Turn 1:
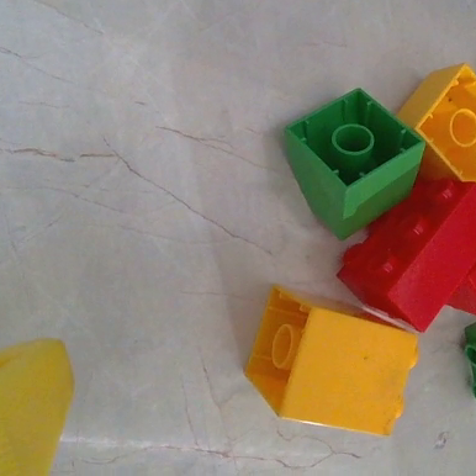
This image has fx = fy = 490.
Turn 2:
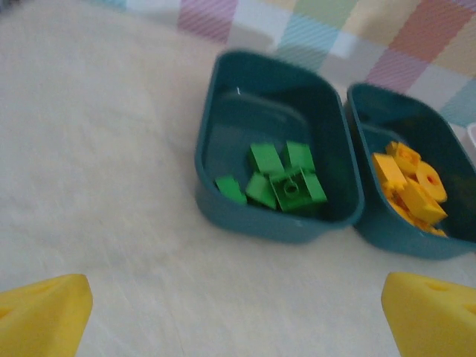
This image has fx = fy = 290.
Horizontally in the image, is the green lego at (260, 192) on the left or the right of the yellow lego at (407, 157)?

left

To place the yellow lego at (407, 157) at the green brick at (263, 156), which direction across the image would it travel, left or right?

left

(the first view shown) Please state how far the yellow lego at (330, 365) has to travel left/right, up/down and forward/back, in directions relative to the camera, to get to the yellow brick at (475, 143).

5.5 centimeters to the right; 6.5 centimeters up; 3.4 centimeters forward

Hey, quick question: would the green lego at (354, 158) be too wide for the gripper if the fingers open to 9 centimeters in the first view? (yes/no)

no

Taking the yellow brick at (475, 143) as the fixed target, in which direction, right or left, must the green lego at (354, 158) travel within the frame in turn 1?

right

